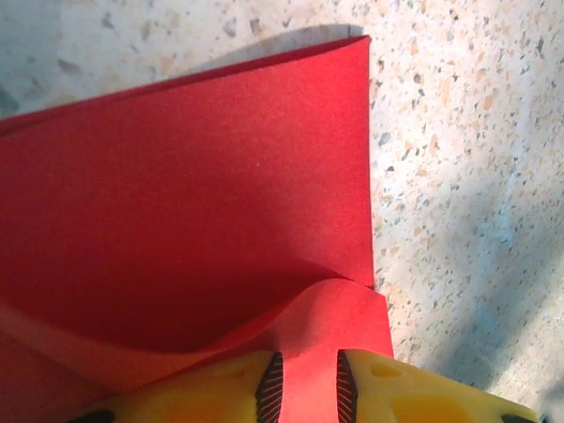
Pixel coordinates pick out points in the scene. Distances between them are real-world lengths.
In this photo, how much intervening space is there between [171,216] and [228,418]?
3.1cm

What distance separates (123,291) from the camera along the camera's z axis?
0.206 feet

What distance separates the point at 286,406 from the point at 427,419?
4.0 centimetres

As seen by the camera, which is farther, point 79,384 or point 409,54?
point 409,54

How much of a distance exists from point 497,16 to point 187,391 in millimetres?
108

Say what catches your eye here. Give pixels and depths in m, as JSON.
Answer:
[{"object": "paper", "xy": [171, 195], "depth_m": 0.062}]

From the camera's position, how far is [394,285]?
0.371ft

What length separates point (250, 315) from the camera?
81 millimetres

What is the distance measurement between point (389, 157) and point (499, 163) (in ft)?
0.181

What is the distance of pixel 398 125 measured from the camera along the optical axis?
91 millimetres

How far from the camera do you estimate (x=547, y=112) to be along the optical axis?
5.35 inches

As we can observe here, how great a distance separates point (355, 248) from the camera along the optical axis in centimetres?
9.4

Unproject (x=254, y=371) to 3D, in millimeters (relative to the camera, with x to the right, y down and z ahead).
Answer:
(-5, 29, 76)

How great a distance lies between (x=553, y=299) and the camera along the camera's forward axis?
0.730ft

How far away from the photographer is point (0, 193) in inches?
1.94

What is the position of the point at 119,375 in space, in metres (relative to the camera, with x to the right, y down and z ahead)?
(-0.026, 0.026, 0.068)

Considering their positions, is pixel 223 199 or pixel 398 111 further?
pixel 398 111

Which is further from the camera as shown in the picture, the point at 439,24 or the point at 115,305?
the point at 439,24
